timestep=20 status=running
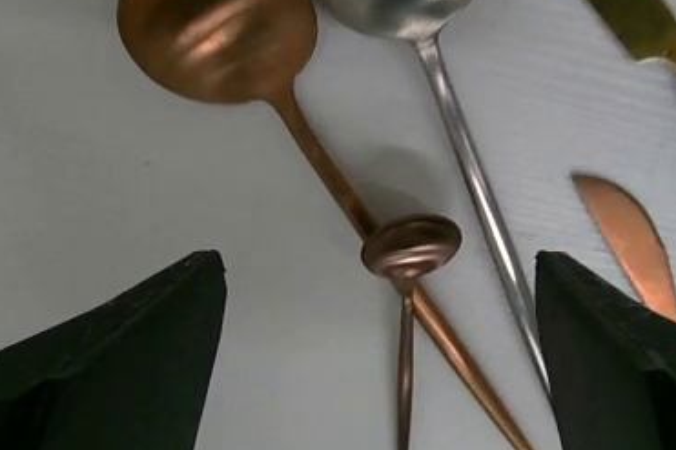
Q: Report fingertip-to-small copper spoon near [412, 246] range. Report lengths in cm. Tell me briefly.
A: Around 5.3 cm to the small copper spoon near [412, 246].
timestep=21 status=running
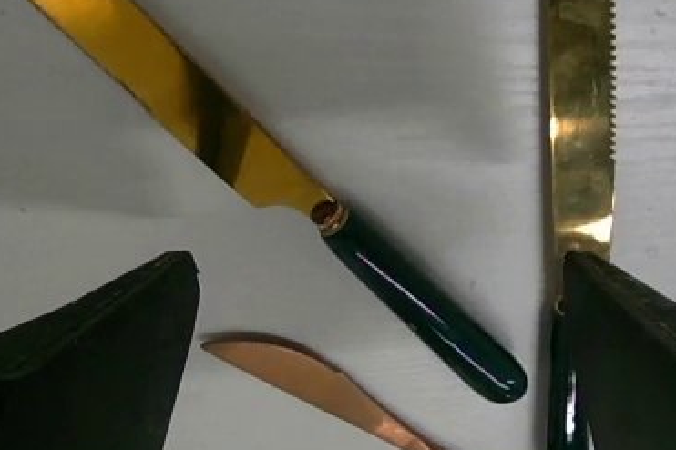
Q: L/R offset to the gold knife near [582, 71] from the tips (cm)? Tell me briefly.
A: 4.4 cm to the right, approximately.
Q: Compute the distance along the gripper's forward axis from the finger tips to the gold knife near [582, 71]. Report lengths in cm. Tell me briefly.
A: Estimated 3.3 cm.
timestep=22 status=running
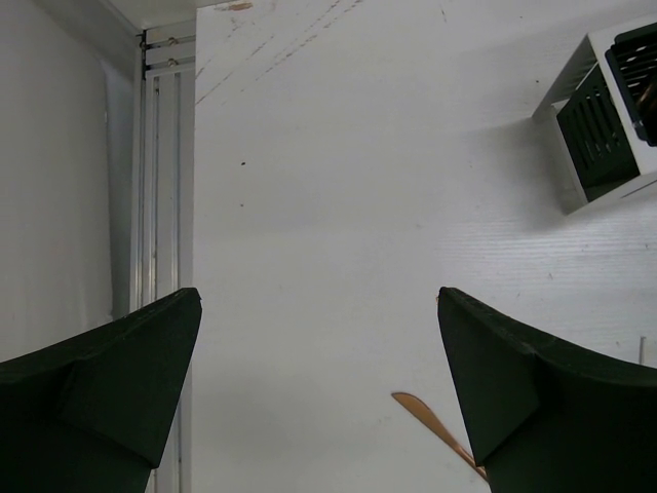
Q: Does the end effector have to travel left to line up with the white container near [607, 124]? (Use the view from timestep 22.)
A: No.
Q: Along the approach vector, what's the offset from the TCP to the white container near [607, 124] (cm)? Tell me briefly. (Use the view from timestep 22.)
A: 18.0 cm forward.
